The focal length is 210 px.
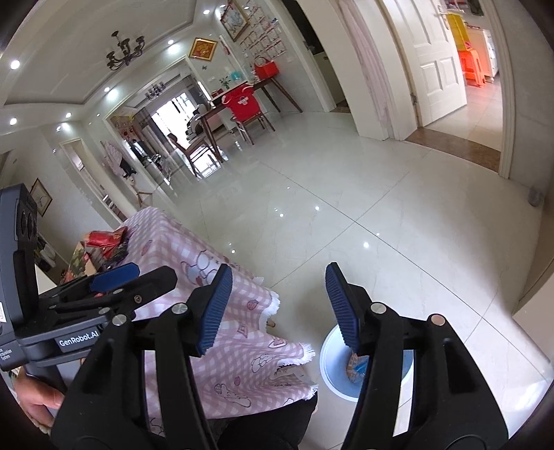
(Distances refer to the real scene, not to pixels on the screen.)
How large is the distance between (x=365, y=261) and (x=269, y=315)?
0.561 meters

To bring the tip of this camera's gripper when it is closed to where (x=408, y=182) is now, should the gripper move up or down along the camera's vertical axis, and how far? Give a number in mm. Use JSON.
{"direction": "up", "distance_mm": 205}

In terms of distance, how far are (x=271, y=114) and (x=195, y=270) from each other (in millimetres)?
3817

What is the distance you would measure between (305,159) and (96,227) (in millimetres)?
3125

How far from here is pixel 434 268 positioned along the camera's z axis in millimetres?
655

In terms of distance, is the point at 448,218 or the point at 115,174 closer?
the point at 448,218

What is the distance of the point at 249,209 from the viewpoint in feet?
5.244

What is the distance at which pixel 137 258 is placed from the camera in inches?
10.32

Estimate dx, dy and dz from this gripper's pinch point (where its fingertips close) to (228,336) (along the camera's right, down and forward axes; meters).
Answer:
(-0.077, 0.149, 0.148)

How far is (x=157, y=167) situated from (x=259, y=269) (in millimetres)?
4417

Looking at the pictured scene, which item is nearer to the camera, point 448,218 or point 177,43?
point 448,218

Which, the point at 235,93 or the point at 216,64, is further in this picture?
the point at 216,64

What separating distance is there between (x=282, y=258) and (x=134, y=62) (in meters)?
4.348

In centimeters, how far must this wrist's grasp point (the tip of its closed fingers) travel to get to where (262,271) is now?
100.3

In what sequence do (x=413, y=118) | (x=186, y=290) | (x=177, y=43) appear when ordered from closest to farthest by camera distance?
1. (x=186, y=290)
2. (x=413, y=118)
3. (x=177, y=43)

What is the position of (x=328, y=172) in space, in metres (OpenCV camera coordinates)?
(0.349, -0.283, 1.461)

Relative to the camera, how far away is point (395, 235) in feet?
2.814

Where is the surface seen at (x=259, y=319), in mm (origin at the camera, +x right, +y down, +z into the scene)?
(-43, 238, 435)

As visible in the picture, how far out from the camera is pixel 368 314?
0.233 feet

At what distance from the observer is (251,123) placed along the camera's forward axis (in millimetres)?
3522

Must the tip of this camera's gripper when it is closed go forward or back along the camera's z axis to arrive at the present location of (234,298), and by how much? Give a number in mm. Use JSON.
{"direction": "forward", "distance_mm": 258}

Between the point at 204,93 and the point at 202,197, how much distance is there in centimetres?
282.9

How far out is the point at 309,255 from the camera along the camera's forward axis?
1.026 m

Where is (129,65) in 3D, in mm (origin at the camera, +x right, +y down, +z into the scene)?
(-2802, -2767, 2531)

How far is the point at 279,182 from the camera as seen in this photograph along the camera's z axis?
168.2cm

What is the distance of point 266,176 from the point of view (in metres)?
1.869

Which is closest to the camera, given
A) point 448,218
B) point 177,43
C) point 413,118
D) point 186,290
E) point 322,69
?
point 186,290
